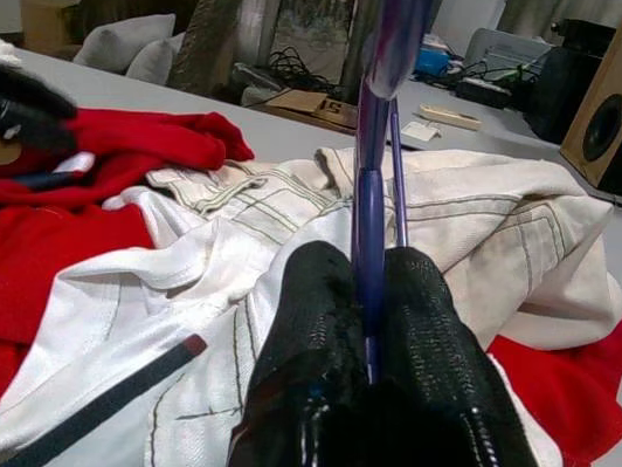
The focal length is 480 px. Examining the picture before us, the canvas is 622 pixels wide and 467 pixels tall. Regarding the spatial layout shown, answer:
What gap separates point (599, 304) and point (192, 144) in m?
0.32

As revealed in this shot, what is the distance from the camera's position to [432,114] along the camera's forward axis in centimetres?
90.7

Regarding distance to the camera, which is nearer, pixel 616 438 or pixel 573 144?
pixel 616 438

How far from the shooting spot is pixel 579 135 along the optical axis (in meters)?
0.84

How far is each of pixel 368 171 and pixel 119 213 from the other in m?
0.19

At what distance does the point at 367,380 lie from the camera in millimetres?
65

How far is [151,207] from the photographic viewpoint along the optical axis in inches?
10.43

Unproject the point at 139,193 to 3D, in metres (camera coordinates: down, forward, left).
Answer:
(-0.022, 0.270, 0.096)

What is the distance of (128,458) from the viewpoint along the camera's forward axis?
0.504ft

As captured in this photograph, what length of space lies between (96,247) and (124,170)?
142 mm

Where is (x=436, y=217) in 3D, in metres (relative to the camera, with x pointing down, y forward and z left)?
(-0.008, 0.225, -0.060)

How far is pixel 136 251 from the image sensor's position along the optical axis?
0.22 m

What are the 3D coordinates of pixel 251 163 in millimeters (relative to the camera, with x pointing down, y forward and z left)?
(-69, 475, 58)

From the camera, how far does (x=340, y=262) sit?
8.7cm

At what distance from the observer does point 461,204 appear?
22.7 cm

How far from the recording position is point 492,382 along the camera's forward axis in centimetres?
6.0

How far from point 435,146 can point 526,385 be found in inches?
21.37

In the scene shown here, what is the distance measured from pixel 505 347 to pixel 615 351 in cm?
10.7

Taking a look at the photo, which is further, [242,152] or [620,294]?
[242,152]

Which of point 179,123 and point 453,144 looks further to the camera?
point 453,144

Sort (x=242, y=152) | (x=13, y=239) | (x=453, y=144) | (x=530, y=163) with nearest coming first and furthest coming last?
(x=13, y=239) → (x=530, y=163) → (x=242, y=152) → (x=453, y=144)

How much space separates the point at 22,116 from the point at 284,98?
46.36 inches

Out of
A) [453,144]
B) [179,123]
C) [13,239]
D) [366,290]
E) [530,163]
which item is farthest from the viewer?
[453,144]
